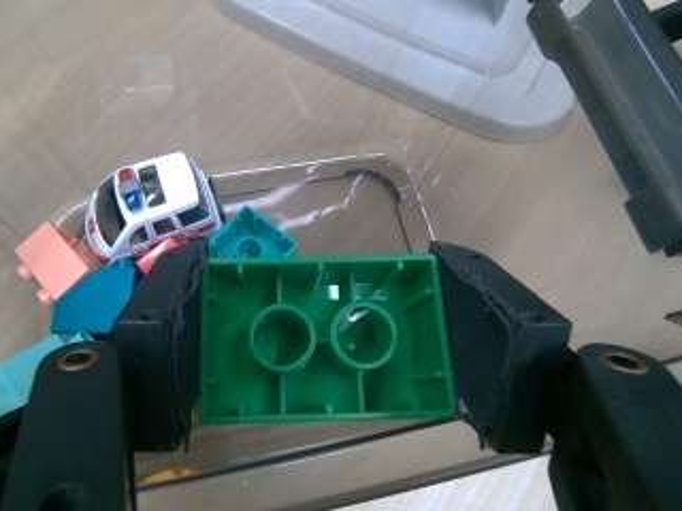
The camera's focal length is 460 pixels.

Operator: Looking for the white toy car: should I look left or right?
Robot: Left.
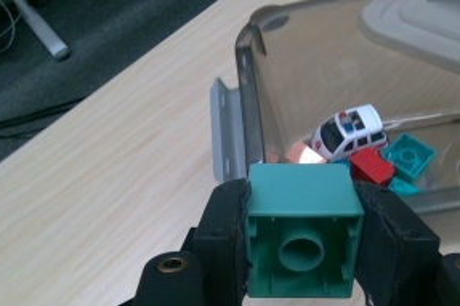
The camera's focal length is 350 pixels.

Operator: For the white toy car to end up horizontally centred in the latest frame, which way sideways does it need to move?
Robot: Left.
